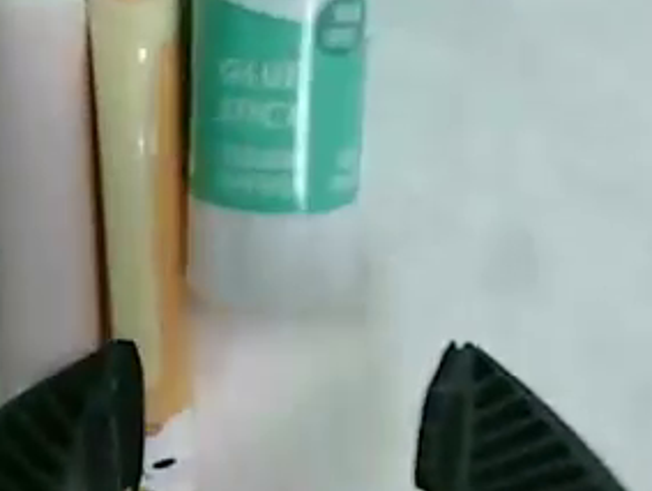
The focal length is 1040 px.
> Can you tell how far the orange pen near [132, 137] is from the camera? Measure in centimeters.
11.9 centimeters
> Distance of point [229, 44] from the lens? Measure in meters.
0.109 meters
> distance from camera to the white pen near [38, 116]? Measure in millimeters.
120 millimeters
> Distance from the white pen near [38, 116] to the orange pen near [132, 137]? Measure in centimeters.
1.2 centimeters
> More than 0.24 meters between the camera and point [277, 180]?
no
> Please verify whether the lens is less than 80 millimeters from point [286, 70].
no
